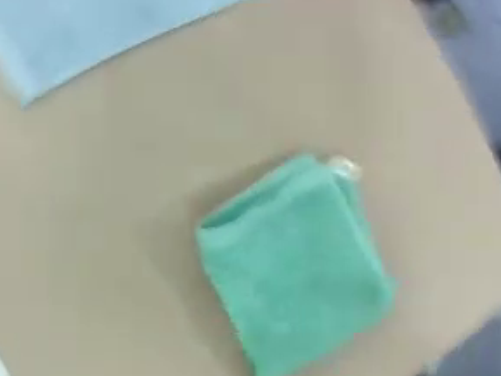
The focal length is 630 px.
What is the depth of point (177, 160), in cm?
61.0
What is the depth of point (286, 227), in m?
0.597
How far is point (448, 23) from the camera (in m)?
1.698
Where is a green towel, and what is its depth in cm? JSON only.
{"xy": [292, 264], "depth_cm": 59.8}
